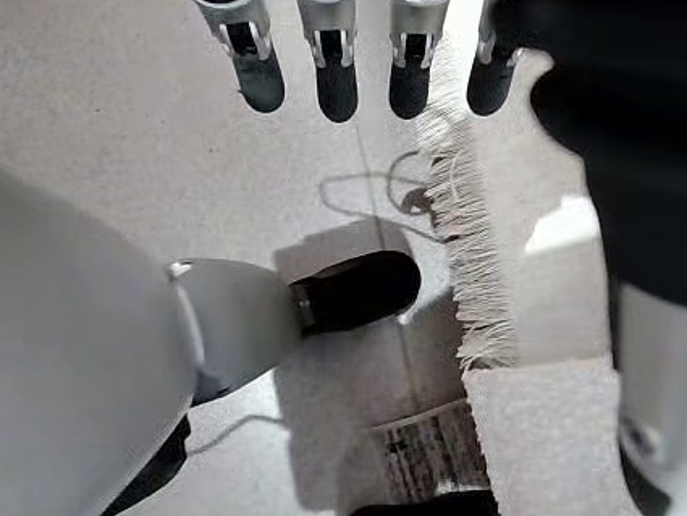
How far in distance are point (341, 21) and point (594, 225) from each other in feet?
0.717

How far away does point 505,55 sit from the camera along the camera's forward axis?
0.151m

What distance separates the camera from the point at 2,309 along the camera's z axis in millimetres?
125

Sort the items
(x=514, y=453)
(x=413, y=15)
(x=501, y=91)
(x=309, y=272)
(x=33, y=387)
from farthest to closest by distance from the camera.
(x=309, y=272), (x=514, y=453), (x=501, y=91), (x=413, y=15), (x=33, y=387)

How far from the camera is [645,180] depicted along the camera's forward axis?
60 mm

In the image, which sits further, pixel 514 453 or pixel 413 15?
pixel 514 453

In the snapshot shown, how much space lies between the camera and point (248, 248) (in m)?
0.586

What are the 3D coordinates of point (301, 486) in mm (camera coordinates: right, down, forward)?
(-47, 253, 572)

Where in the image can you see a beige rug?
[471, 230]

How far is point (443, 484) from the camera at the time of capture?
1.782ft

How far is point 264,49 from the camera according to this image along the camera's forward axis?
14.4cm

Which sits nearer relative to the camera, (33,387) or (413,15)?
(33,387)

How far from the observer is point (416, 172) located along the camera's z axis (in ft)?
1.913

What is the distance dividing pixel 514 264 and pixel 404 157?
29.5cm

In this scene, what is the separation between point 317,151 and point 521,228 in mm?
326

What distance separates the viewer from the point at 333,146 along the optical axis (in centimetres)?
58.9

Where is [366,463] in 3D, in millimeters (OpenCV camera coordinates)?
(25, 226, 567)

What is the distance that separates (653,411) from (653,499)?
0.028m
